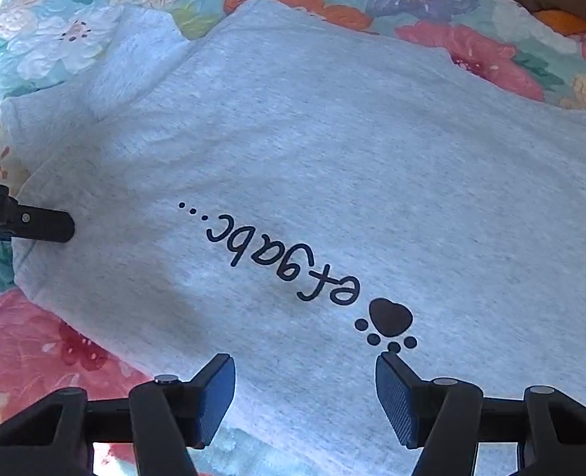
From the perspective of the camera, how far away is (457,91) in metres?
0.326

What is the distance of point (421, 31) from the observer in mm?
401

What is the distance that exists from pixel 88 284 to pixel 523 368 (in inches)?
9.41

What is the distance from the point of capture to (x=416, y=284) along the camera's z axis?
9.04 inches

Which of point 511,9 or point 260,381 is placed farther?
point 511,9

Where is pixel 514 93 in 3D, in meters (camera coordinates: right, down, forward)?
(0.196, -0.132, 0.345)

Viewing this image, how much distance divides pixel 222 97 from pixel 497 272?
22.9 centimetres

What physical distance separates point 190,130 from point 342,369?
0.644 feet

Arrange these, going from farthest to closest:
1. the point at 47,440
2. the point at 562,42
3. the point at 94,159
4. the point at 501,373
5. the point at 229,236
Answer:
the point at 562,42 → the point at 94,159 → the point at 229,236 → the point at 501,373 → the point at 47,440

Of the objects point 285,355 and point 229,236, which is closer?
point 285,355

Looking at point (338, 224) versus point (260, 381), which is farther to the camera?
point (338, 224)

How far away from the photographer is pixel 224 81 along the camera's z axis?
331 mm

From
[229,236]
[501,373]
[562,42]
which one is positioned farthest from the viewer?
[562,42]

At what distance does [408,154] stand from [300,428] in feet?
0.618

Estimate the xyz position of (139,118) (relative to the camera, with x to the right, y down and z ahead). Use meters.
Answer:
(-0.112, -0.088, 0.301)

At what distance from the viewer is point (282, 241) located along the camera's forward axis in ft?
0.801

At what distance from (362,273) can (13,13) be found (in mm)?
523

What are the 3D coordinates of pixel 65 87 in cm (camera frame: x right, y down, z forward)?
(-20.8, -14.1, 35.2)

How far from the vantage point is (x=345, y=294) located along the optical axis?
228 mm

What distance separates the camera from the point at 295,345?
0.212 meters

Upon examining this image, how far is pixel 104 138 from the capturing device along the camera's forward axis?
29.0 cm

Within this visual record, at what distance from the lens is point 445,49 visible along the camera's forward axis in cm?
38.6

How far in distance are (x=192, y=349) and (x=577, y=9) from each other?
55.7 centimetres
